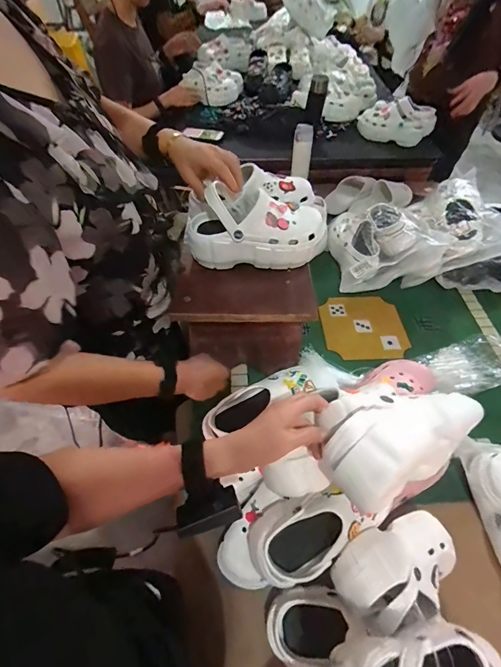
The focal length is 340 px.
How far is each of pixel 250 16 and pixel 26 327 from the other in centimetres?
239.3

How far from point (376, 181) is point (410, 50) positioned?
399 millimetres

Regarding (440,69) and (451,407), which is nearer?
(451,407)

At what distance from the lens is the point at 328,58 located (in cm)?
154.0

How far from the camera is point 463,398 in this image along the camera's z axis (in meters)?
0.431

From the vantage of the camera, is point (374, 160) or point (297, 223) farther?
point (374, 160)

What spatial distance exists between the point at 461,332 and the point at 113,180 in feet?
2.952

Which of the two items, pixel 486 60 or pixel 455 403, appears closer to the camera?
pixel 455 403

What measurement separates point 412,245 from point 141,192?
688mm

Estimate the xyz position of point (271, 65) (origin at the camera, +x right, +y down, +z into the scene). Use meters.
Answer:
(0.093, -1.170, 1.472)

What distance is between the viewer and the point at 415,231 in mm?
866

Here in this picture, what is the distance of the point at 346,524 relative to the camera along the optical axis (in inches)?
17.61

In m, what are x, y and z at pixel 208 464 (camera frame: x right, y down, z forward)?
(-0.043, 0.134, 0.346)

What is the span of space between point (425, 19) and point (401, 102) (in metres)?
0.215

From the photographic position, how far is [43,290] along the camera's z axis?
0.368 metres

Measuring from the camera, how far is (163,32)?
1.894m

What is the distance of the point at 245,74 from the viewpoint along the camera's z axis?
1.453 meters

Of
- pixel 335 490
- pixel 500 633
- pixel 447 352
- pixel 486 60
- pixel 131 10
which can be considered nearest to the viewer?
pixel 335 490

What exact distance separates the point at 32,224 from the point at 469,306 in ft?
3.244

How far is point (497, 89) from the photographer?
1099mm

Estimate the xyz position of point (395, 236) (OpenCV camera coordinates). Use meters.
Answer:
(0.384, -0.258, 0.895)

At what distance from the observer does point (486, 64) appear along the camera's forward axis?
3.803 feet

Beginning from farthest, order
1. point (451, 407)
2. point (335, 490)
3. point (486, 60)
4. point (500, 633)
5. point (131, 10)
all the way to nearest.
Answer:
point (131, 10)
point (486, 60)
point (500, 633)
point (335, 490)
point (451, 407)
